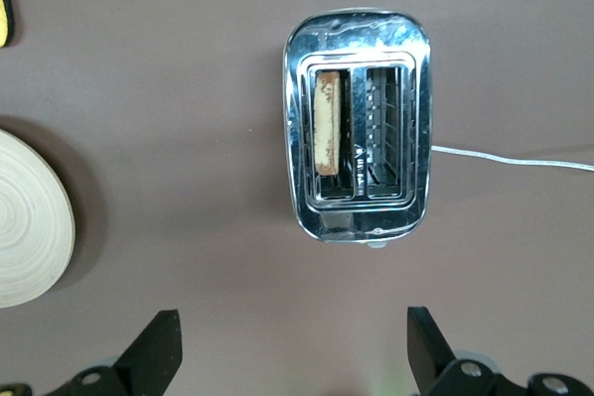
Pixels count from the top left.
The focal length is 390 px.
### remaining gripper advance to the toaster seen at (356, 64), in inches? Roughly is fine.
9 inches

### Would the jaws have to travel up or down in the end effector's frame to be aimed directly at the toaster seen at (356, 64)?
up

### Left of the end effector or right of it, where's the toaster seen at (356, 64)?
right

